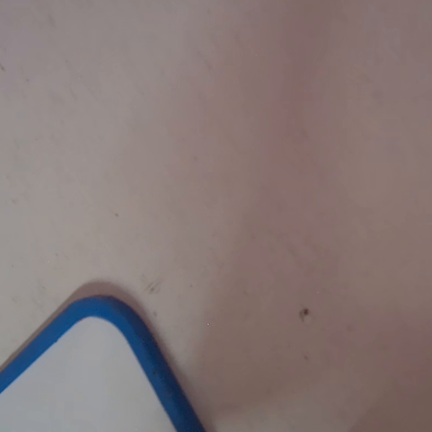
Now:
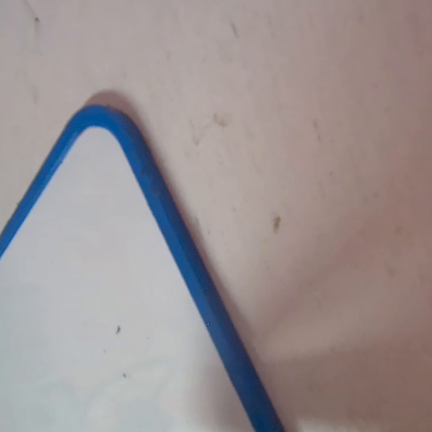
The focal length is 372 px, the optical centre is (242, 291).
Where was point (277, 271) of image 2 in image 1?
out of view
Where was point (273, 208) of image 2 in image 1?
out of view
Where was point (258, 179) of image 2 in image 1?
out of view
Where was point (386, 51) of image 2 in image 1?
out of view
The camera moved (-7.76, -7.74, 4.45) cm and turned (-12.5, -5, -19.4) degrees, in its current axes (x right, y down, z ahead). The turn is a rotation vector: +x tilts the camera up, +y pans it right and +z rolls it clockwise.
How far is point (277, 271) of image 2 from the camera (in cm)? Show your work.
Same point in image 1: out of view, so can't triangulate
Depth by eye: about 9.6 cm
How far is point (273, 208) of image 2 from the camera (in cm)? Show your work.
Same point in image 1: out of view, so can't triangulate
Depth by eye: about 9.3 cm
